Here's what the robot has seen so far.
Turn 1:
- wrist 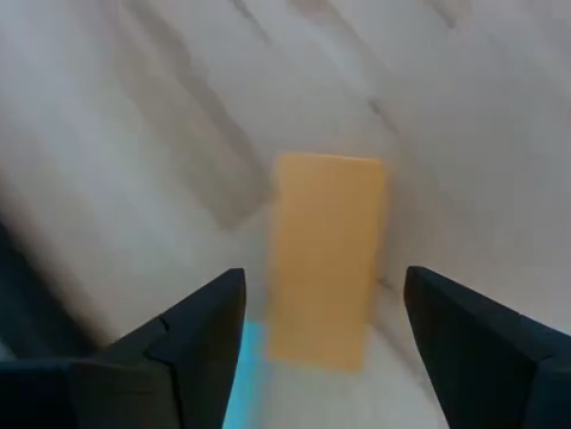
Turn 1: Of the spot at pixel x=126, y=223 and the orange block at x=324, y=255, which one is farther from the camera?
The spot at pixel x=126, y=223.
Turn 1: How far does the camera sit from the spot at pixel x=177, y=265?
Roughly 14.9 centimetres from the viewpoint.
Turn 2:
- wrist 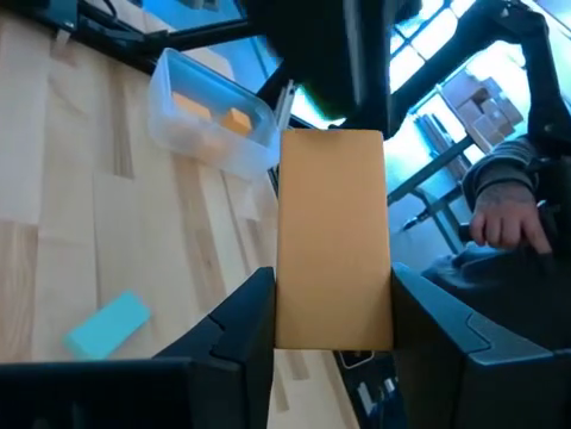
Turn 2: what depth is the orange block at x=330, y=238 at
It's 10.1 centimetres away.
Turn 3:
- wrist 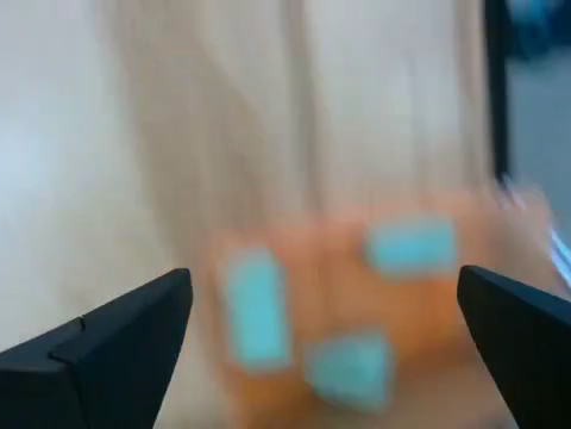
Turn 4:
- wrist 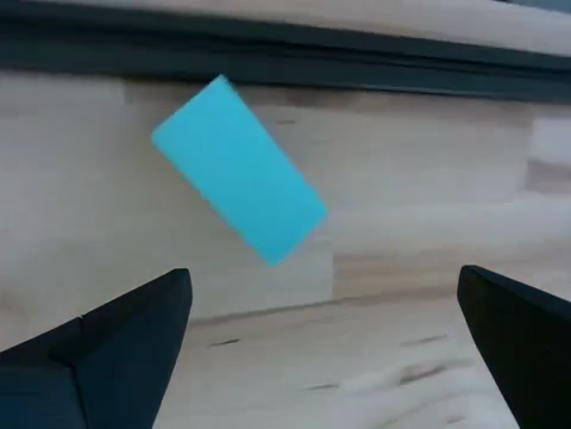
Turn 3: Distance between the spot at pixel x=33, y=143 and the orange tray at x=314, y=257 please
Around 15.4 centimetres, point to point.
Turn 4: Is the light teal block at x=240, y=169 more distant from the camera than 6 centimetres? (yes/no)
yes
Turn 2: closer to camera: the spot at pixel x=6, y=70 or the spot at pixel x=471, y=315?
Going with the spot at pixel x=471, y=315.
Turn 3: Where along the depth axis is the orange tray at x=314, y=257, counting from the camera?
About 23.2 centimetres.
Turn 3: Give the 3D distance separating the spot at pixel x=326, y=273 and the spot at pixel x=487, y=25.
Looks like 19.2 centimetres.
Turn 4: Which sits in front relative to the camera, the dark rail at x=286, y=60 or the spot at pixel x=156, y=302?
the spot at pixel x=156, y=302
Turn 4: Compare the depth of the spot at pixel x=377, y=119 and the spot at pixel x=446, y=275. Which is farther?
Probably the spot at pixel x=446, y=275.
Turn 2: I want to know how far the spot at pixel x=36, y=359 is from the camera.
I'd estimate 25.7 centimetres.
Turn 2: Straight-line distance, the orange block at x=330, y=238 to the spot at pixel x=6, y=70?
~43.4 centimetres
